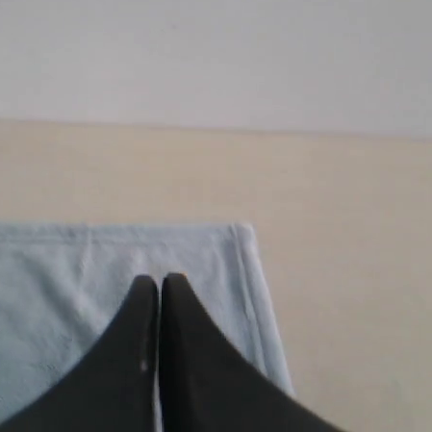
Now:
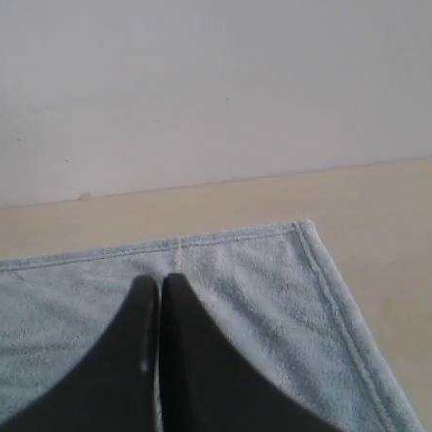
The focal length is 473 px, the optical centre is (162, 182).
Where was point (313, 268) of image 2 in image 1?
[247, 312]
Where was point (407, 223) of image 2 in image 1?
[356, 247]
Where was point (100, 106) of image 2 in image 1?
[0, 11]
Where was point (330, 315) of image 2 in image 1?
hidden
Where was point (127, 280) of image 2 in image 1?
[16, 291]
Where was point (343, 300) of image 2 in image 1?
[275, 371]
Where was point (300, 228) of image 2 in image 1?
[238, 239]
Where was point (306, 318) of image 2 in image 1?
hidden
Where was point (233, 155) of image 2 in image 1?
[172, 104]
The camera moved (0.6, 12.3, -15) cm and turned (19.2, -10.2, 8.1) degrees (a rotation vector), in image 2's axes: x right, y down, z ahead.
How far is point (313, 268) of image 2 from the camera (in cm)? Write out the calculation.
Match in image 1: (247, 312)
Lens distortion: small
Corrected for the turn = (247, 312) rotated by (-19.2, 10.2, -8.1) degrees = (397, 498)
Parallax in y = 498 − 268 = 230 px
Pixels from centre = 498 − 182 = 316 px
Depth = (focal length × move down − pixels from centre × move ahead) / parallax = (473 × 12.3 − 316 × (-15)) / 230 = (5817.9 − (-4740)) / 230 = 10557.9 / 230 = 45.9 cm
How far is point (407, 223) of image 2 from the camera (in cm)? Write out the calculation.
Match in image 1: (356, 247)
Lens distortion: small
Corrected for the turn = (356, 247) rotated by (-19.2, 10.2, -8.1) degrees = (514, 397)
Parallax in y = 397 − 223 = 174 px
Pixels from centre = 397 − 182 = 215 px
Depth = (focal length × move down − pixels from centre × move ahead) / parallax = (473 × 12.3 − 215 × (-15)) / 174 = (5817.9 − (-3225)) / 174 = 9042.9 / 174 = 52.0 cm
